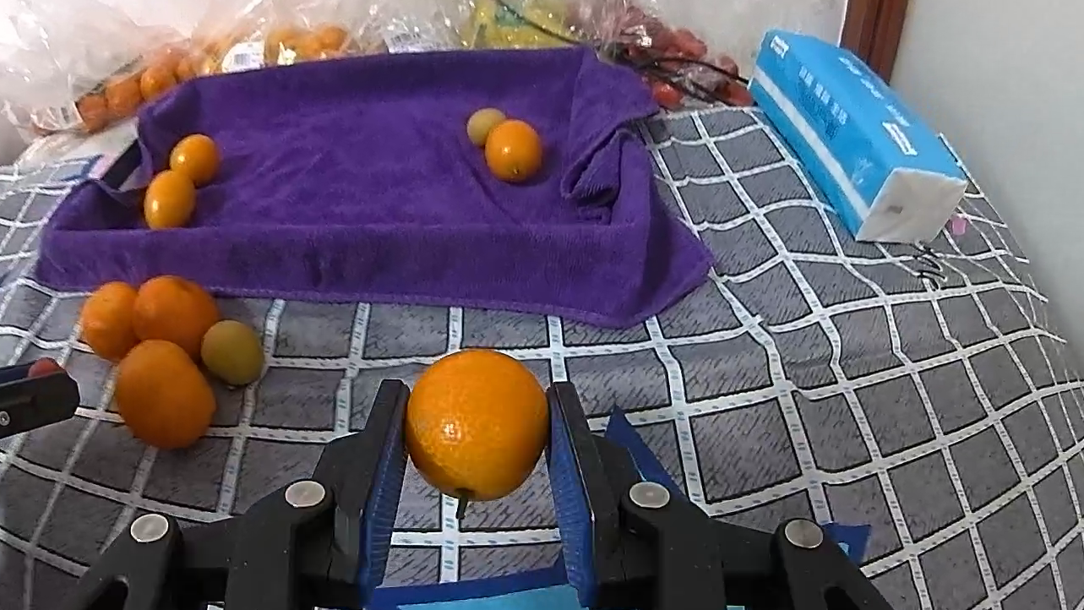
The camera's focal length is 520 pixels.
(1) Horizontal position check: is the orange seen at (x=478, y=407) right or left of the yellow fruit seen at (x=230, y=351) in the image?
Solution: Right
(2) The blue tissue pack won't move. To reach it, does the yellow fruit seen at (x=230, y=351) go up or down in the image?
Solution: Up
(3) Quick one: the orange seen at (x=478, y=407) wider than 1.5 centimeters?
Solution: Yes
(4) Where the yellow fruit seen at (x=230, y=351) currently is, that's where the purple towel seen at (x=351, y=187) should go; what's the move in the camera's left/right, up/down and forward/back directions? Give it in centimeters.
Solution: Left: 2.9 centimeters, down: 8.0 centimeters, back: 10.0 centimeters
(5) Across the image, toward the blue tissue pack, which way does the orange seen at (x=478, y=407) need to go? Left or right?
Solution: Right
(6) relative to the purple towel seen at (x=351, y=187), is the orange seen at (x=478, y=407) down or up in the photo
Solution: Down
